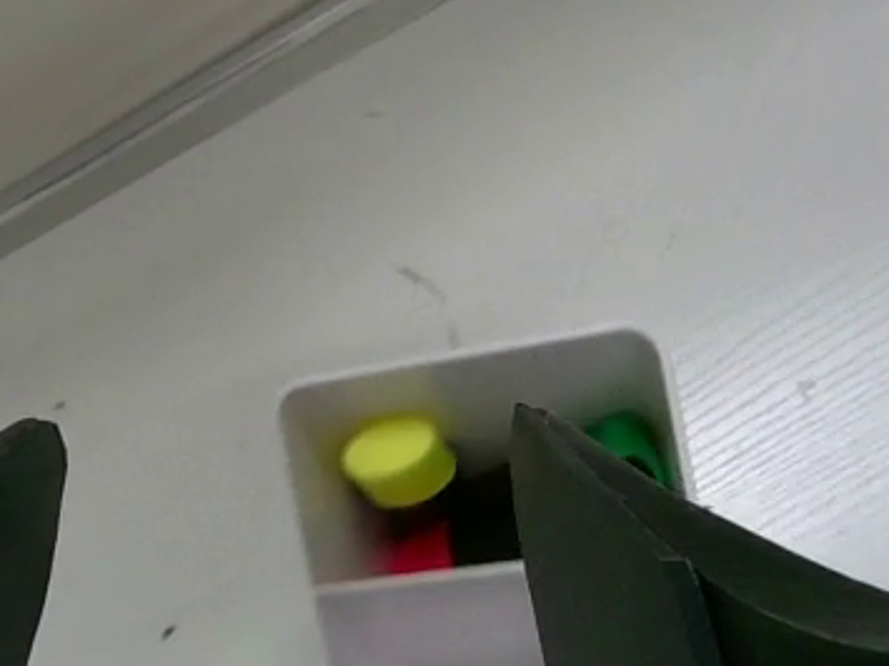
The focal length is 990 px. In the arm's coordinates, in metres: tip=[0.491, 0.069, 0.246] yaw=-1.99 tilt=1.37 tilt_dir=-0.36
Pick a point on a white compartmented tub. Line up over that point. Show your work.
White compartmented tub: at (434, 657)
Going straight down, the gripper lands at: (450, 589)
Offset right in the image ≈ -0.019 m
Offset up in the image ≈ -0.005 m
Image right, in the arm's axes = (cos(yaw), sin(yaw)) = (cos(-1.99), sin(-1.99)) = (-0.407, -0.913)
Image up, in the arm's axes = (-sin(yaw), cos(yaw)) = (0.913, -0.407)
Move = offset right * image right + offset up * image up = -0.019 * (-0.407, -0.913) + (-0.005) * (0.913, -0.407) = (0.003, 0.019) m
Target = tip + move = (0.491, 0.069) + (0.003, 0.019) = (0.494, 0.088) m
Distance to move = sqrt(0.003^2 + 0.019^2) = 0.019 m
Already lined up (within 0.02 m)? 0.019 < 0.02, so yes
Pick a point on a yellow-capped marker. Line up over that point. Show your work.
Yellow-capped marker: at (396, 461)
Going straight down, the gripper lands at: (450, 589)
Offset right in the image ≈ -0.010 m
Offset up in the image ≈ 0.033 m
Image right, in the arm's axes = (cos(yaw), sin(yaw)) = (cos(-1.99), sin(-1.99)) = (-0.407, -0.913)
Image up, in the arm's axes = (-sin(yaw), cos(yaw)) = (0.913, -0.407)
Move = offset right * image right + offset up * image up = -0.010 * (-0.407, -0.913) + 0.033 * (0.913, -0.407) = (0.034, -0.004) m
Target = tip + move = (0.491, 0.069) + (0.034, -0.004) = (0.525, 0.065) m
Distance to move = sqrt(0.034^2 + (-0.004)^2) = 0.034 m
Already lined up (within 0.02 m)? 0.034 >= 0.02, so no
